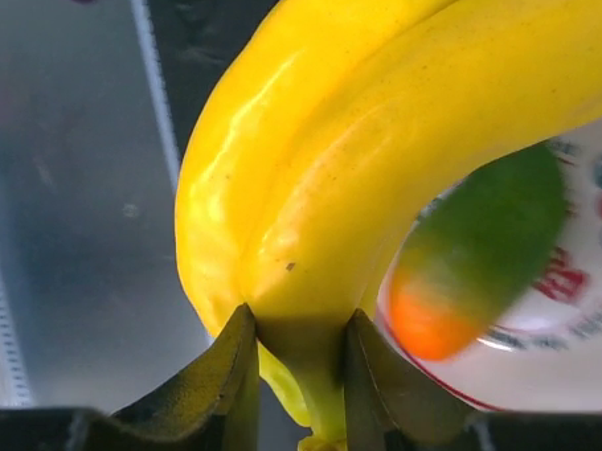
(1) Quick check: how far is the green-red mango near <476, 253> from pixel <25, 24>? Tell me briefly.
Solution: Somewhere around 47.6 cm.
